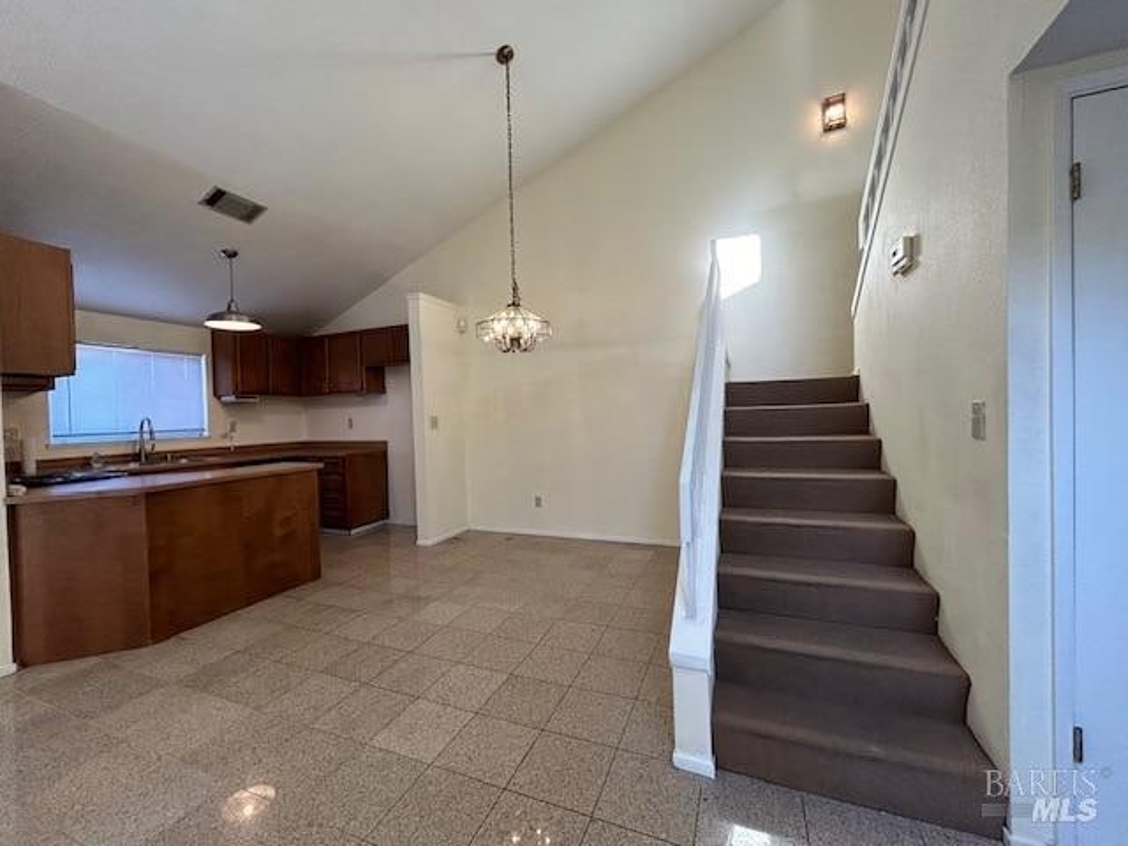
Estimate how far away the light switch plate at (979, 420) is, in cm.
148.0
